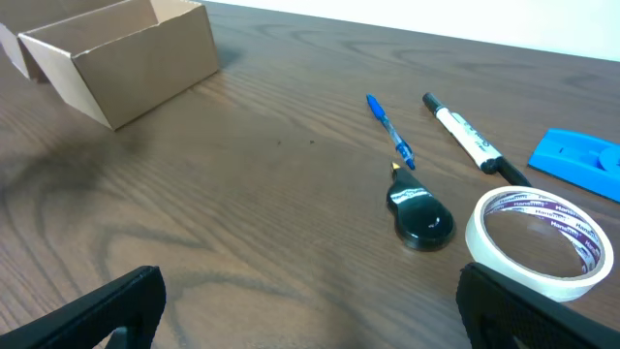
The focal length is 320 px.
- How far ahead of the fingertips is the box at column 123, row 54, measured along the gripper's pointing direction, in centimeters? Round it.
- 32 centimeters along the approach axis.
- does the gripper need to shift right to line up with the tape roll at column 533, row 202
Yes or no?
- Yes
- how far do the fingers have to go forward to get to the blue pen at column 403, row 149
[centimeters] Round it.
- Roughly 24 centimeters.
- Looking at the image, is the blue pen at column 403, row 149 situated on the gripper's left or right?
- The answer is right.
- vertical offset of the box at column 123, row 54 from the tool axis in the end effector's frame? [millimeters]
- For the arm to point straight at the box at column 123, row 54, its up/down shift in the gripper's own frame is 46 millimeters up.
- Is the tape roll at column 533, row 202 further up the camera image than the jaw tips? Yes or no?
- Yes.
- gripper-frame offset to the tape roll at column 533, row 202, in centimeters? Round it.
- Move 19 centimeters right, 6 centimeters down and 16 centimeters forward.
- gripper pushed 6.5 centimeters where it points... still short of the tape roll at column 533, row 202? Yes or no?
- Yes
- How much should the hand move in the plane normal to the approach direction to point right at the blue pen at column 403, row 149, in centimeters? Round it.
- To line the gripper up with the blue pen at column 403, row 149 in its own frame, it should move 10 centimeters right and 4 centimeters down.
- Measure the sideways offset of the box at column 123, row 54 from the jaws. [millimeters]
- It's 219 millimeters left.
